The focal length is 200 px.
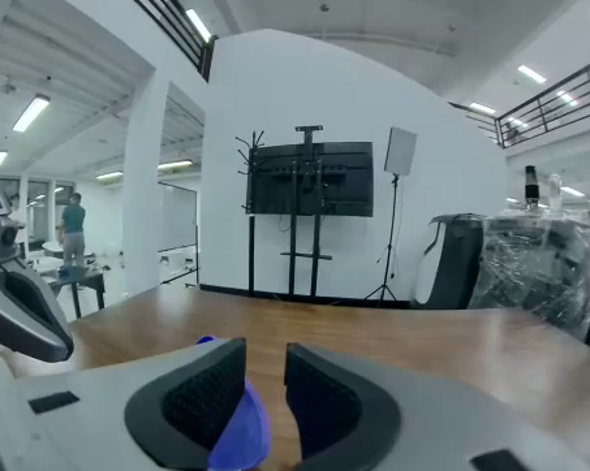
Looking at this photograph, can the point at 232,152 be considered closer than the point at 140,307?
No

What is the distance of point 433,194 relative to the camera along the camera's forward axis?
184.7 centimetres

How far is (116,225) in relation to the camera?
3.943 m

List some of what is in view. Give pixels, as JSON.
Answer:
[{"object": "lid", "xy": [238, 427]}]

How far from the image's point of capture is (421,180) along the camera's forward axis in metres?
1.853

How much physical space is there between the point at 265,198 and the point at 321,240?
2.320 ft

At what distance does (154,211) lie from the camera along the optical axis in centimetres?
143.0

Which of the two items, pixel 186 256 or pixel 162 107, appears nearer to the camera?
pixel 162 107

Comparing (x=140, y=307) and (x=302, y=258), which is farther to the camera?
(x=302, y=258)

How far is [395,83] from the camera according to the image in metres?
1.817

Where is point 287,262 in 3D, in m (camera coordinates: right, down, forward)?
(-0.080, 0.280, 2.049)

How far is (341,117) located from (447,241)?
5.035ft

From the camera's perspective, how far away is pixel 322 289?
6.764ft

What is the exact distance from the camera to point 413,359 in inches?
9.42

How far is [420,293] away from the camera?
1670mm

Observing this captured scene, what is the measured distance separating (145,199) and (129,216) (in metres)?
0.196

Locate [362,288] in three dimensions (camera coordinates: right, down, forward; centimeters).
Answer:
(72.1, 54.7, 200.5)

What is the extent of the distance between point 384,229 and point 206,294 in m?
1.880
